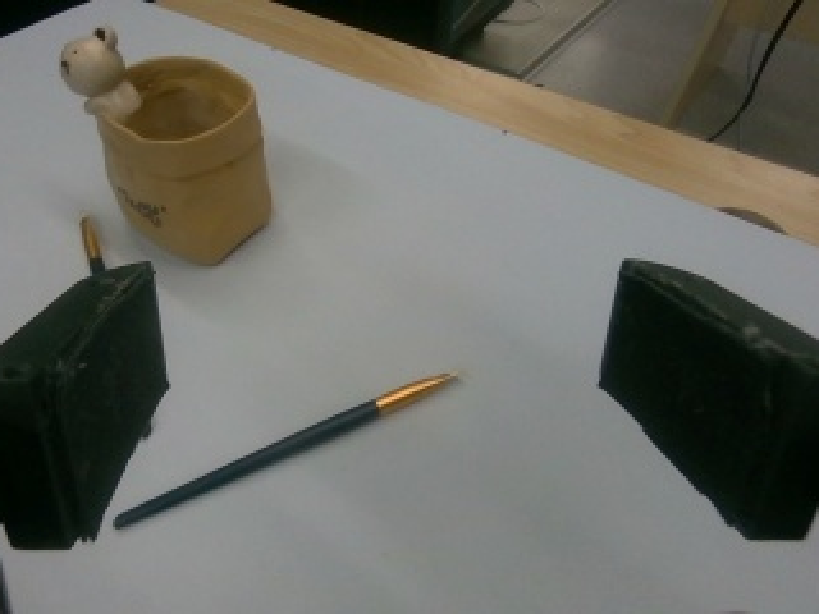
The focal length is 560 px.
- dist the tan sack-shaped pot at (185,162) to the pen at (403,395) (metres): 0.136
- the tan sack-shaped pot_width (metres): 0.073
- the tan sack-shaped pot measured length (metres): 0.103
